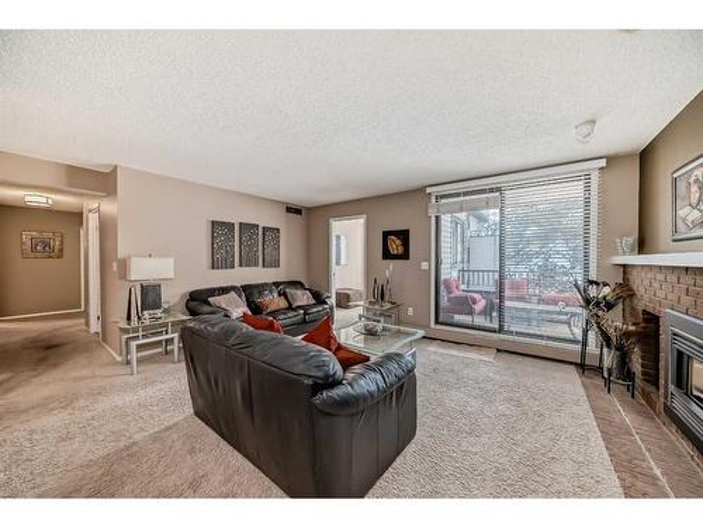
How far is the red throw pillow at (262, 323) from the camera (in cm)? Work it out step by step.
Endpoints: (241, 319), (281, 326)
Physical size ~ 28.3 cm
Size in the image = sqrt((281 - 241)**2 + (326 - 319)**2) = 41 px
Focal length ~ 290 px
Distance from the camera = focal length * physical size / size in the image = 290 * 28.3 / 41 = 200.2 cm
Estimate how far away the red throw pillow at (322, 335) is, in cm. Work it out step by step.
Endpoints: (305, 333), (338, 346)
Physical size ~ 23.4 cm
Size in the image = sqrt((338 - 305)**2 + (346 - 333)**2) = 35 px
Distance from the camera = focal length * physical size / size in the image = 290 * 23.4 / 35 = 193.9 cm
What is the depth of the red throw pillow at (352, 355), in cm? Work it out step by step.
Endpoints: (335, 349), (369, 361)
Physical size ~ 22.1 cm
Size in the image = sqrt((369 - 335)**2 + (361 - 349)**2) = 36 px
Distance from the camera = focal length * physical size / size in the image = 290 * 22.1 / 36 = 178.0 cm
